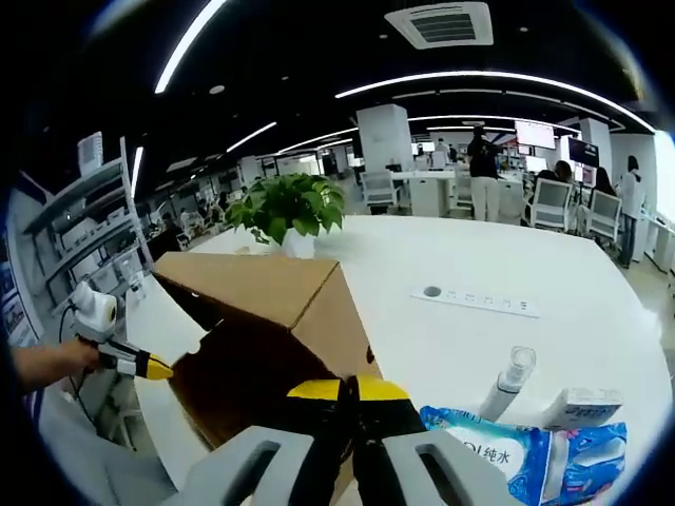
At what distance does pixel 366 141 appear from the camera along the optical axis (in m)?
4.89

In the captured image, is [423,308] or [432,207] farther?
[432,207]

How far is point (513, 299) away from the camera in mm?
378

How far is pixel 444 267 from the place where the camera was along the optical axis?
1.815ft

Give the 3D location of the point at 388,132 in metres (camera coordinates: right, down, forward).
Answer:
(0.995, -3.362, 4.598)

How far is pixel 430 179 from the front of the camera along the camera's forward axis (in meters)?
2.75

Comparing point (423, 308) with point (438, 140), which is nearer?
point (423, 308)

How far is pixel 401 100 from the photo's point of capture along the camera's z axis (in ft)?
13.98

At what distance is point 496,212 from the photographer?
224.6 cm

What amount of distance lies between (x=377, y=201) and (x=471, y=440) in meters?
3.35

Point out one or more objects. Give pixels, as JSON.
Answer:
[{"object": "clear bottle", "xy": [506, 382]}, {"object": "blue-and-white soft pack", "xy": [526, 460]}]

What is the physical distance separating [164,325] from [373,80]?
4501mm

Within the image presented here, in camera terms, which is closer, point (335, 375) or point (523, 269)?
point (335, 375)

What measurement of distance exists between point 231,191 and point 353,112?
3.98 m

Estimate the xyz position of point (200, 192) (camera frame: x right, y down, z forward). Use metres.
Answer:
(-4.052, -2.179, 4.938)

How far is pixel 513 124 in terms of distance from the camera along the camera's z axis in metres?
3.76

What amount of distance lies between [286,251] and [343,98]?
16.199ft

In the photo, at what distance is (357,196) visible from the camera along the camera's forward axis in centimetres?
444.4
